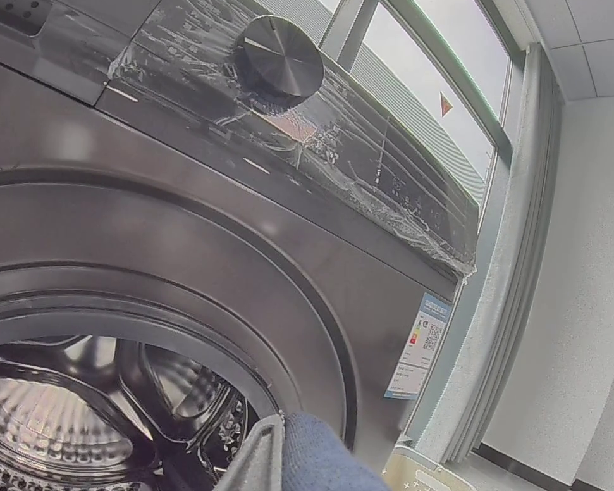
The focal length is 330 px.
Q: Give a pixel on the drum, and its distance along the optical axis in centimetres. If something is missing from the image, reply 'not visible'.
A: (x=55, y=452), 36 centimeters
